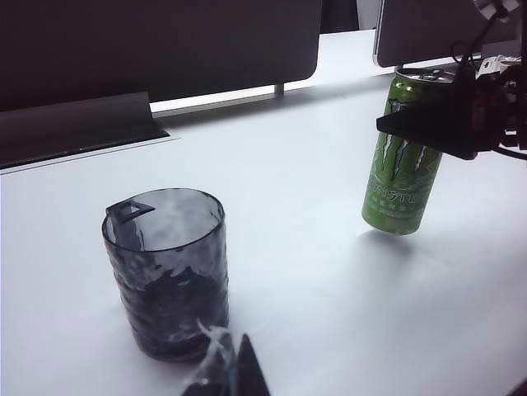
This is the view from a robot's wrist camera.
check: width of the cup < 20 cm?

yep

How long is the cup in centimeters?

12.1 cm or so.

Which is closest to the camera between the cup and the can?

Should be the cup.

